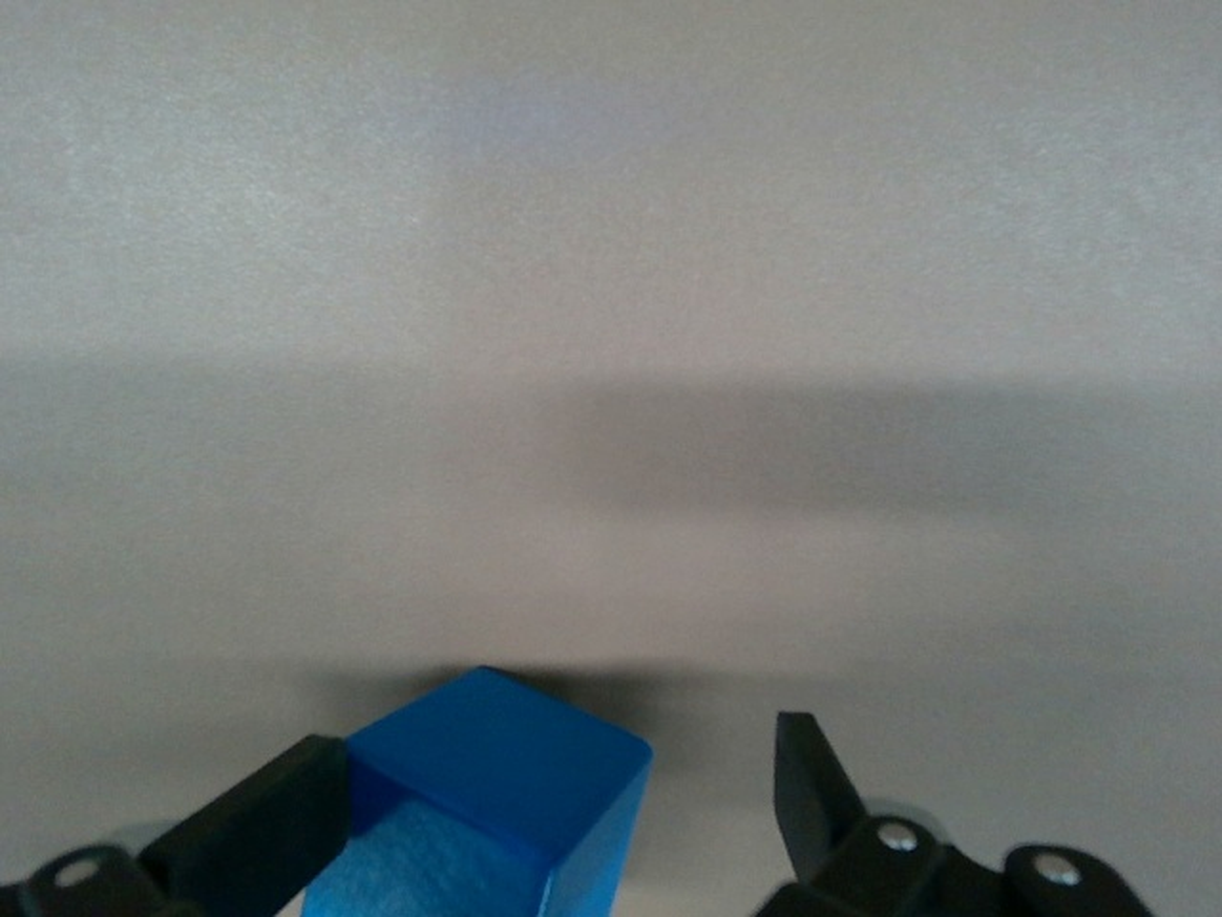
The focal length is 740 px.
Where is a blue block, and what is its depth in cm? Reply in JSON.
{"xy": [493, 793], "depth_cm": 14.0}
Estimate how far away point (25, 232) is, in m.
0.160
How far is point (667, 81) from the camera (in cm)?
15.4
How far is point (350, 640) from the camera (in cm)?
18.0
